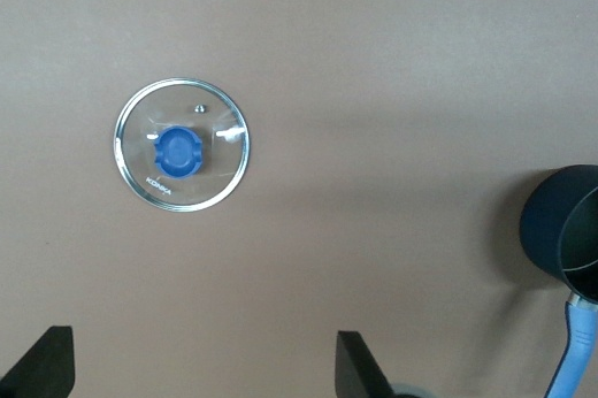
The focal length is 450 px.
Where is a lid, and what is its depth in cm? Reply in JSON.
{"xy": [182, 139], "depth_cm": 52.1}
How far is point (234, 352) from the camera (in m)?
0.65
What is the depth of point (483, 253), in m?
0.62
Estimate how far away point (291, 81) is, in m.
0.57
